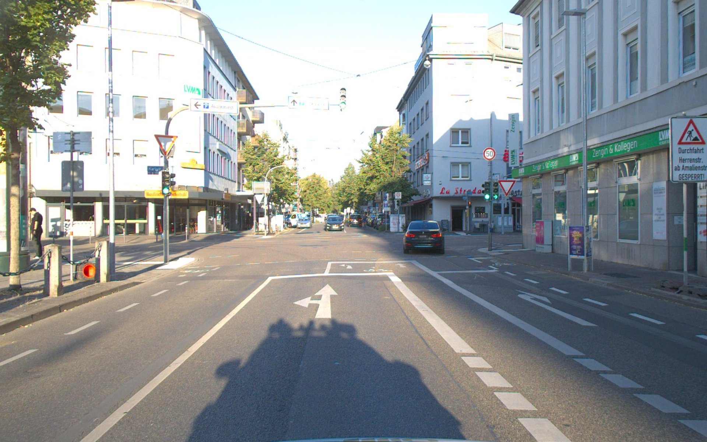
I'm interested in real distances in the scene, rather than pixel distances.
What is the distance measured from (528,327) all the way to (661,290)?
5126 mm

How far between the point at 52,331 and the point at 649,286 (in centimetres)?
1161

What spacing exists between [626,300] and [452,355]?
6467 millimetres

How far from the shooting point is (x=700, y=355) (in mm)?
7171

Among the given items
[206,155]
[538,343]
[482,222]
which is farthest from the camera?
[482,222]

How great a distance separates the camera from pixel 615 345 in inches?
298

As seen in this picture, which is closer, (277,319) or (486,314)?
(277,319)

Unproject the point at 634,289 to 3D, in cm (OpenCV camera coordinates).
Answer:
(601, 150, 1299)

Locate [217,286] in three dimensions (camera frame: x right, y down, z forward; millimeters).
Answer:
(-3300, 1526, 13857)

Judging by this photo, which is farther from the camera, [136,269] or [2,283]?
[136,269]

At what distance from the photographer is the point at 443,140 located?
56831 millimetres

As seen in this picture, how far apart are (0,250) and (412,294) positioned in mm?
11887

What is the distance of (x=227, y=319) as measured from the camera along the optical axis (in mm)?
9139

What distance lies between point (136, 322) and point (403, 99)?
70.0 metres

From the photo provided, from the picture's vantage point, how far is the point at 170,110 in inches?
1832

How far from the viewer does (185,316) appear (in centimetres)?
968

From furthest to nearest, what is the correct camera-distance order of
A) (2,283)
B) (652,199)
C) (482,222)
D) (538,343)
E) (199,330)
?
(482,222) → (652,199) → (2,283) → (199,330) → (538,343)

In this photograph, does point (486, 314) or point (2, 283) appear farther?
point (2, 283)

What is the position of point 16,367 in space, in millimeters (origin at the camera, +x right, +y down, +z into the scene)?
(-3894, 1620, 6744)

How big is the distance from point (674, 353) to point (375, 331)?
12.1 ft

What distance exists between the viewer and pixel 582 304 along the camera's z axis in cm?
1139

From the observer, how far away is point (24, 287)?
12814 mm

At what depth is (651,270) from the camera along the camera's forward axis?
15.8m
